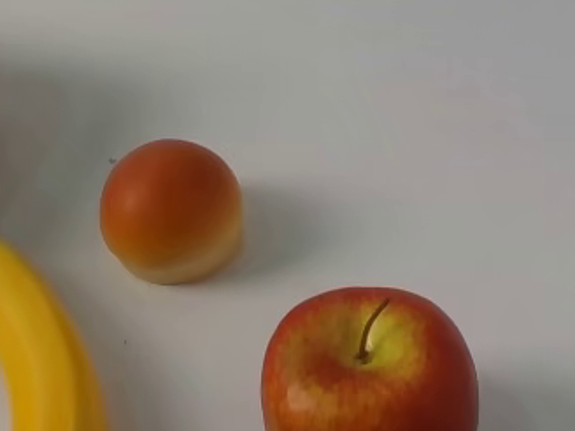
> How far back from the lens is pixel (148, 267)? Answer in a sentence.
The estimated depth of pixel (148, 267) from the camera is 469 millimeters.
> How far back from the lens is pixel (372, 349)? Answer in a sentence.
The estimated depth of pixel (372, 349) from the camera is 368 millimeters.
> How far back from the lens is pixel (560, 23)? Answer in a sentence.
The estimated depth of pixel (560, 23) from the camera is 590 millimeters.
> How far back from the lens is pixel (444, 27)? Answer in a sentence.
The estimated depth of pixel (444, 27) from the camera is 597 millimeters.
